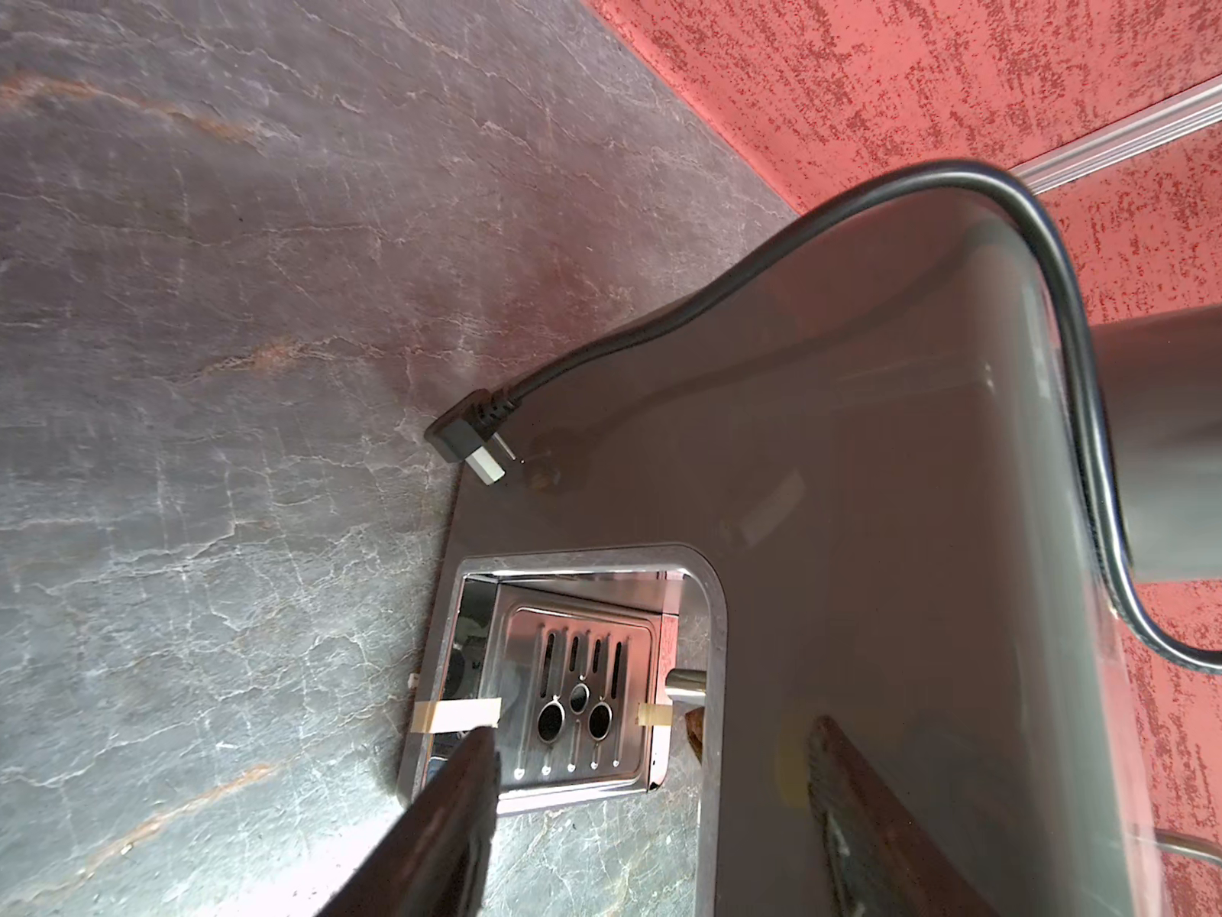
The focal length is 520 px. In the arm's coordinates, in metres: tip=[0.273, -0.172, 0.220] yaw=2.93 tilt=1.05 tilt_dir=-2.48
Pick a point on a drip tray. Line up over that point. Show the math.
Drip tray: pixel (587, 717)
Where the gripper would land: (303, 663)
Error right in the image ≈ 0.138 m
Error up in the image ≈ -0.036 m
Image right, in the arm's axes = (cos(yaw), sin(yaw)) = (cos(2.93), sin(2.93)) = (-0.978, 0.210)
Image up, in the arm's axes = (-sin(yaw), cos(yaw)) = (-0.210, -0.978)
Move = error right * image right + error up * image up = 0.138 * (-0.978, 0.210) + (-0.036) * (-0.210, -0.978) = (-0.127, 0.064) m
New position = tip + move = (0.273, -0.172) + (-0.127, 0.064) = (0.146, -0.108) m
Distance to move = sqrt((-0.127)^2 + 0.064^2) = 0.142 m
Lined up already (within 0.02 m)? 0.142 >= 0.02, so no
